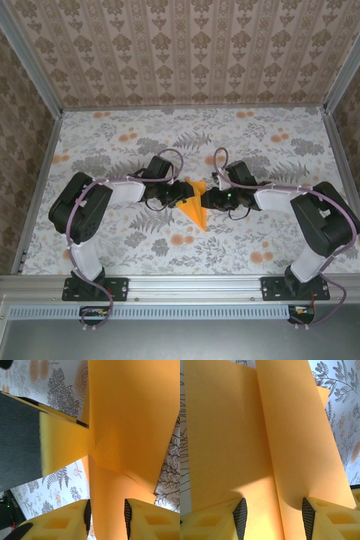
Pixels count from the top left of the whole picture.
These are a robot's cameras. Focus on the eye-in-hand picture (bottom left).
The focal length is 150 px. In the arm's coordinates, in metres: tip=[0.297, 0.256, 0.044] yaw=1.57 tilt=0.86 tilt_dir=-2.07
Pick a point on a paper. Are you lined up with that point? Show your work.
Paper: at (135, 416)
Where the gripper would land if lowered vertically: (135, 492)
Error right in the picture ≈ 0.001 m
Error up in the picture ≈ 0.059 m
Picture right, in the arm's axes = (cos(yaw), sin(yaw)) = (cos(1.57), sin(1.57)) = (0.001, 1.000)
Picture up, in the arm's axes = (-sin(yaw), cos(yaw)) = (-1.000, 0.001)
Move = error right * picture right + error up * picture up = 0.001 * (0.001, 1.000) + 0.059 * (-1.000, 0.001) = (-0.059, 0.001) m
Target = tip + move = (0.297, 0.256) + (-0.059, 0.001) = (0.238, 0.257) m
Length of the move = sqrt((-0.059)^2 + 0.001^2) = 0.059 m
Lined up (within 0.02 m)? 0.059 >= 0.02, so no
